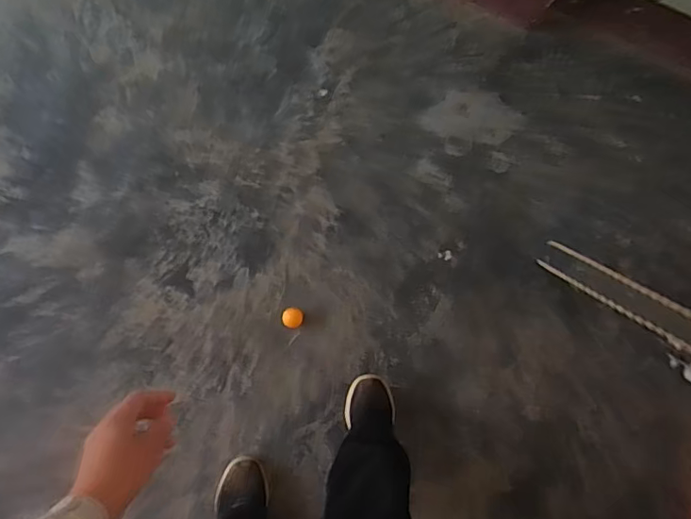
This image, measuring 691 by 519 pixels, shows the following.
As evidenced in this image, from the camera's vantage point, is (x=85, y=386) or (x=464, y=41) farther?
(x=464, y=41)

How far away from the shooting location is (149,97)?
113.6 centimetres

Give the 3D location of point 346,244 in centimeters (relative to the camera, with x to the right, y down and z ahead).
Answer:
(0.3, -3.1, 114.8)

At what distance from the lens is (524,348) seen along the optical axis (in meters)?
1.176

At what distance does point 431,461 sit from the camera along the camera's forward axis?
1135mm

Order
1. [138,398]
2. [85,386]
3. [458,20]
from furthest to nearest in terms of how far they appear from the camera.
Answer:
[458,20], [85,386], [138,398]

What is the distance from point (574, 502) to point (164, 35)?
4.473 feet

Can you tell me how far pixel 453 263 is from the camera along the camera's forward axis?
116.2cm

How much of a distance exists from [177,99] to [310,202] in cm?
35.0

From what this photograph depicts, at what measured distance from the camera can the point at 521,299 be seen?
117.8cm

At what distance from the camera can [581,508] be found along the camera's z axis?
3.836 ft

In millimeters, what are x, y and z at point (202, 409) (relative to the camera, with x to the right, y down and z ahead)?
(-288, 303, 1098)

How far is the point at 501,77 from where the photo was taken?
3.994 feet

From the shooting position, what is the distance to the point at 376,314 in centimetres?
114.2

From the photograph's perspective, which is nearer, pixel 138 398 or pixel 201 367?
pixel 138 398

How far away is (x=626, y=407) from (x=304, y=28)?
3.734ft

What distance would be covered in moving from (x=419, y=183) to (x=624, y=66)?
0.580 metres

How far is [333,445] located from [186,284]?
45.1 cm

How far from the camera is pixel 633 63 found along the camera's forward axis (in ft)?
3.969

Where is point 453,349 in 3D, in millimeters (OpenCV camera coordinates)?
(239, 198, 1153)

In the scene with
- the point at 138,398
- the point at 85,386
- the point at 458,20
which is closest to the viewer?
the point at 138,398

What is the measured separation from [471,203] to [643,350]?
0.539 meters

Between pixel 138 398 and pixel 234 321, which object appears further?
pixel 234 321
